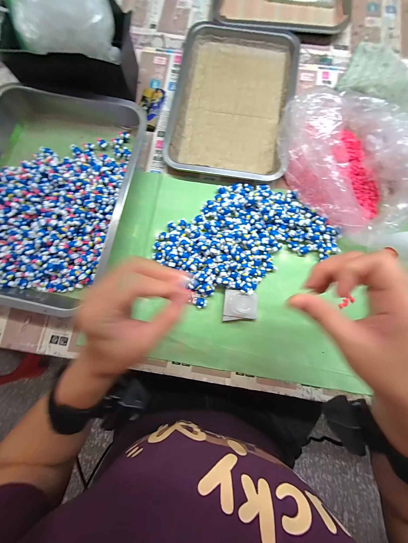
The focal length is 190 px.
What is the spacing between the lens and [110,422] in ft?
0.801

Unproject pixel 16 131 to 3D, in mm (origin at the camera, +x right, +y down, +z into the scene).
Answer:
(-327, -245, 333)

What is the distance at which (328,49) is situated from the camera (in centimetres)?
37.4

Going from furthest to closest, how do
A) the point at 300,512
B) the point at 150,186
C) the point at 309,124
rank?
the point at 150,186
the point at 309,124
the point at 300,512

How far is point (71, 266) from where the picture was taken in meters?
0.292

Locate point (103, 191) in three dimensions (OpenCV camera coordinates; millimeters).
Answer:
(-157, -125, 296)

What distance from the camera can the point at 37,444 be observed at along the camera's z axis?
208 millimetres

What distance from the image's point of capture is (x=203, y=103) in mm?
355

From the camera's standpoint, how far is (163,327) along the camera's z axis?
16.2 centimetres

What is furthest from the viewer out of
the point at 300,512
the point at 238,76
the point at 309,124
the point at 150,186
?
the point at 238,76

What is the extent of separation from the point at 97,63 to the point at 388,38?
0.554 metres

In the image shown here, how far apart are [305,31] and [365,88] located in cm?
18.4

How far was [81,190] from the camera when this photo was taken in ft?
0.976

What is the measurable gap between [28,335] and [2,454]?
146mm

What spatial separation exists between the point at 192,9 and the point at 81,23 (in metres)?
0.295

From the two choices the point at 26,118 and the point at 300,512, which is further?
the point at 26,118

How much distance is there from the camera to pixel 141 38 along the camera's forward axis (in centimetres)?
37.9

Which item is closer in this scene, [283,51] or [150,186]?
[150,186]

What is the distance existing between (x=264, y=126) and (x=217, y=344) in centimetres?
38.6

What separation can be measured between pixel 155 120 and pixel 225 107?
0.430 ft

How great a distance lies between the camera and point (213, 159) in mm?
337

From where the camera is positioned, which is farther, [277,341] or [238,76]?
[238,76]

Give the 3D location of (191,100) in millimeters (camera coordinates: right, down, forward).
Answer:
(-23, -321, 356)
